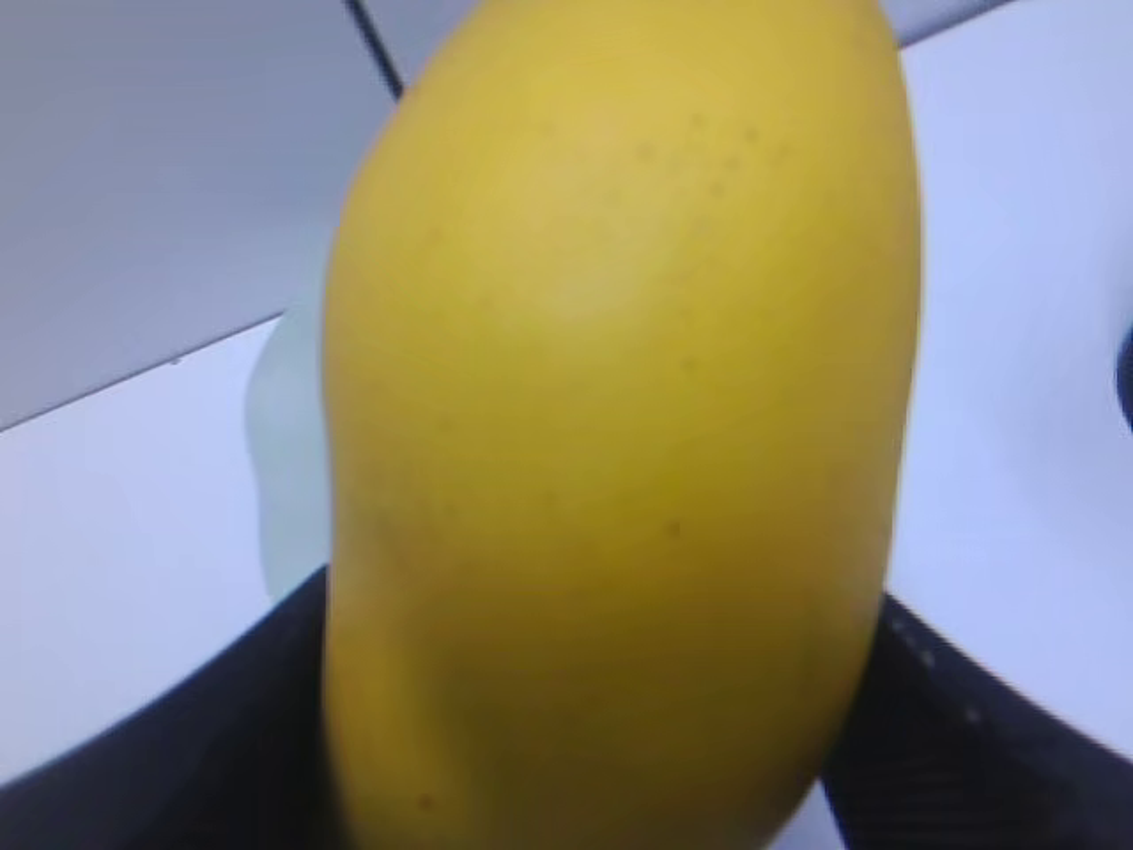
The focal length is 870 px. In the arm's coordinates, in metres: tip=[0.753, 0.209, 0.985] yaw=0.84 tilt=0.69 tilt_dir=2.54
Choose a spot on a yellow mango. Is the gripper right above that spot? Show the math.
Yellow mango: at (620, 406)
Where the gripper would land: (586, 648)
Gap right in the picture ≈ 0.008 m
Gap up in the picture ≈ 0.015 m
Picture right, in the arm's axes = (cos(yaw), sin(yaw)) = (cos(0.84), sin(0.84)) = (0.667, 0.745)
Picture up, in the arm's axes = (-sin(yaw), cos(yaw)) = (-0.745, 0.667)
Move = gap right × picture right + gap up × picture up = 0.008 × (0.667, 0.745) + 0.015 × (-0.745, 0.667) = (-0.006, 0.016) m
New position = tip + move = (0.753, 0.209) + (-0.006, 0.016) = (0.747, 0.225) m
Length of the move = √((-0.006)² + 0.016²) = 0.017 m
Lined up (within 0.02 m)? 0.017 < 0.02, so yes
